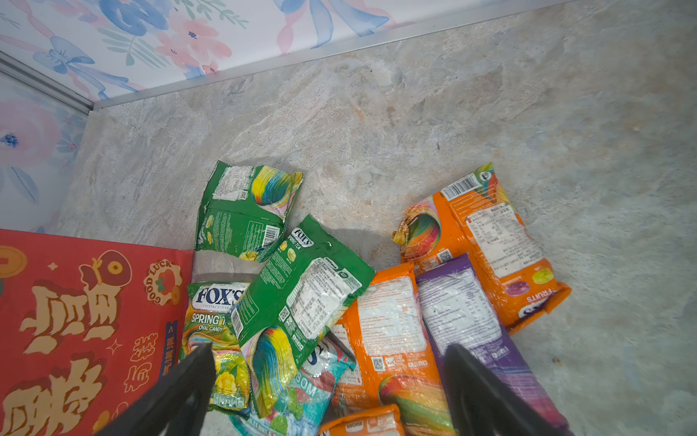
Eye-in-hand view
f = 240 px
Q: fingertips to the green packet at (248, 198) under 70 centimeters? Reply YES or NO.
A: YES
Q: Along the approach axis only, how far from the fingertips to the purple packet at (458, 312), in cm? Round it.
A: 9 centimeters
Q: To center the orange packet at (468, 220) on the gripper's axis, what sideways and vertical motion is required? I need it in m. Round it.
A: right 0.14 meters, then down 0.02 meters
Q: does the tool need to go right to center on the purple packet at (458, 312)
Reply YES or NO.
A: YES
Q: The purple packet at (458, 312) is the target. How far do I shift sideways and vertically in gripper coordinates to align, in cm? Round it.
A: right 12 centimeters, then down 8 centimeters
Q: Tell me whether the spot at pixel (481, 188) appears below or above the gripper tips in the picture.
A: above
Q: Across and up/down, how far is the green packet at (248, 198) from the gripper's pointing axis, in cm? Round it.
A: left 11 centimeters, then down 4 centimeters
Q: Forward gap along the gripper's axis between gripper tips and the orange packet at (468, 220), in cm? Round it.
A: 15 centimeters
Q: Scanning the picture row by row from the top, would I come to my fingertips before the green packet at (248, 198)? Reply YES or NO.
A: NO
